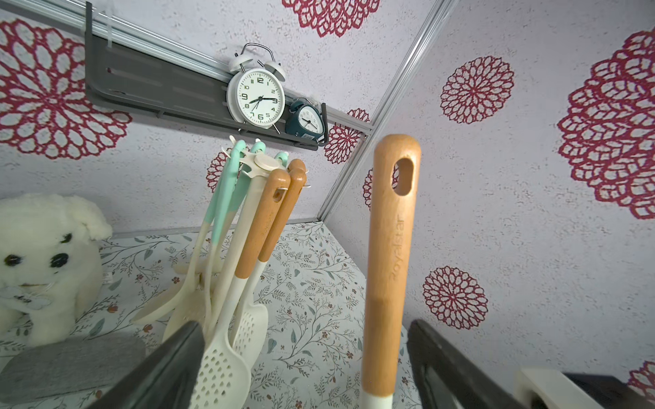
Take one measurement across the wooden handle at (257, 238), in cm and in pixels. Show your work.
Actual size ≈ 12.5 cm
Opposite edges: (243, 278), (283, 169)
Size in pixels = √((283 - 243)² + (278 - 169)²) = 116 px
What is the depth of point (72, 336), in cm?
37.7
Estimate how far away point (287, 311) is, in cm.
58.3
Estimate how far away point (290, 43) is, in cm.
51.2
